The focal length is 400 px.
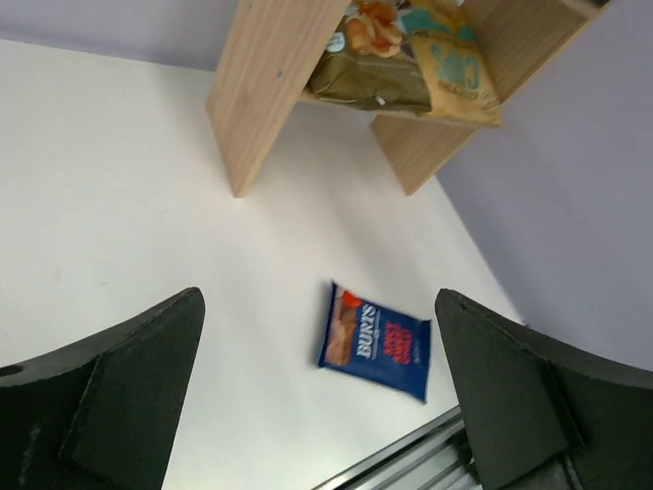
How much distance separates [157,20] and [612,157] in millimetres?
820

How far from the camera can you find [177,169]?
591 mm

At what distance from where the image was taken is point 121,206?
51.8cm

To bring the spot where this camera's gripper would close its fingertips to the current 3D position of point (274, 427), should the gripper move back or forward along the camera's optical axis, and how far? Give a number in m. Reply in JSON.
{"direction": "forward", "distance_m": 0.320}

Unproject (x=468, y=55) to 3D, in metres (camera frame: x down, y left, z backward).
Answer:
(-0.312, -0.227, -0.637)

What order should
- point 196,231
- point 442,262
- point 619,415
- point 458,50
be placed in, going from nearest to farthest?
point 619,415 < point 196,231 < point 458,50 < point 442,262

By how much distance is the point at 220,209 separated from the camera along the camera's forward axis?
0.593 m

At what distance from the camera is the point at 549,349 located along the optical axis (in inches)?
3.54

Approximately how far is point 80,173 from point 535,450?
1.917 ft

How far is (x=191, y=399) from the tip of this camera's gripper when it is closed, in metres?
0.360

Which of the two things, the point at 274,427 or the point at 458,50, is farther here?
the point at 458,50

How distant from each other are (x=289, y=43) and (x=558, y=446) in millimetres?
488

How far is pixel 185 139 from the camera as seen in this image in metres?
0.629

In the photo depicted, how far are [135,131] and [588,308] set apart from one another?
87.8 centimetres

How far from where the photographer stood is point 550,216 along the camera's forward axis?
81.3 cm

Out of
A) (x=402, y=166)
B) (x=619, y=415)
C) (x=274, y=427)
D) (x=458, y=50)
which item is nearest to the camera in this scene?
(x=619, y=415)

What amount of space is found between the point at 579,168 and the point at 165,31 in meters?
0.788

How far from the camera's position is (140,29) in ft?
2.078

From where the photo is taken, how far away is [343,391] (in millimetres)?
537

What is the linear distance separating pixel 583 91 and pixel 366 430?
71.5 cm

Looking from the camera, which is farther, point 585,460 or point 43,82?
point 43,82

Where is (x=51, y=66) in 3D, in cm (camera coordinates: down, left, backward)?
(-26.7, 40.6, -57.7)

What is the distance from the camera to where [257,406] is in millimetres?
473

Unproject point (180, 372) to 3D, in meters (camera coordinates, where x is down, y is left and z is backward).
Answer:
(0.039, 0.047, -0.124)

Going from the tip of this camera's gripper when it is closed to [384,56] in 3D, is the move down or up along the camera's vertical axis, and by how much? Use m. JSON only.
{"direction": "up", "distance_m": 0.259}

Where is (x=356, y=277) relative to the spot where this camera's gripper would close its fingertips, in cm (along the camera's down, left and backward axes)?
(2.7, -4.9, -50.8)

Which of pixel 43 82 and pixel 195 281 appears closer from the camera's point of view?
pixel 195 281
